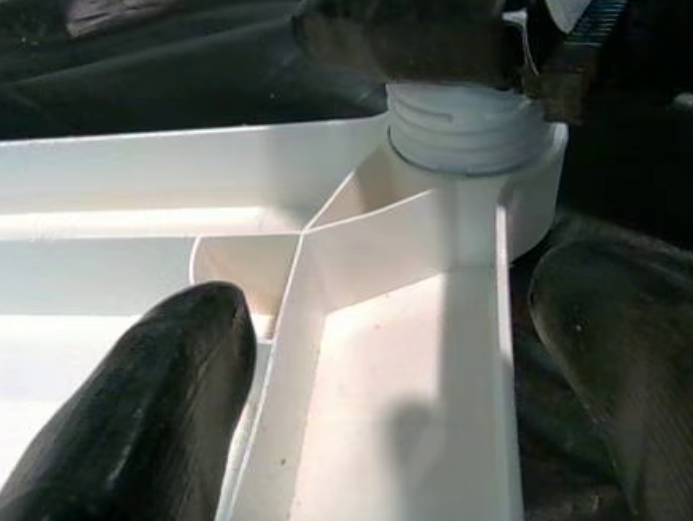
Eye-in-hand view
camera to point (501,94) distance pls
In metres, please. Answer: 0.158 m.
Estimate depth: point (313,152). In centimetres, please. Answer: 19.9 cm.
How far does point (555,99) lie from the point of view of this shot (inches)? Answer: 5.2 in.
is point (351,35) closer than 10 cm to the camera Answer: No.
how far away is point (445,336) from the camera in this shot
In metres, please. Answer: 0.167 m.
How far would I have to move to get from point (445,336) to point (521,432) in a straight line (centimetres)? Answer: 2.9 cm.
